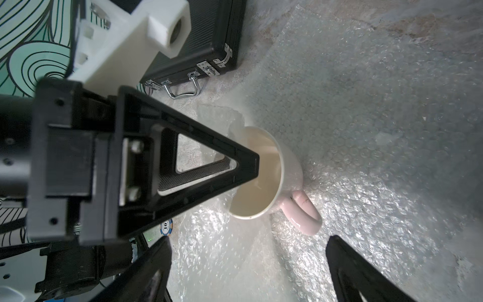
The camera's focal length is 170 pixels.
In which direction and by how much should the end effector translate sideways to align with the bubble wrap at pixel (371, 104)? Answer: Right by 151 millimetres
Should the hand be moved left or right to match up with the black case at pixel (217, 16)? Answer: Left
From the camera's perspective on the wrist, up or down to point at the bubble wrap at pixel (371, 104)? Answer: Up
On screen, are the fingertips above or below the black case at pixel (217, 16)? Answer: Below
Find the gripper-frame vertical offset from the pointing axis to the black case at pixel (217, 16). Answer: Up by 152 millimetres
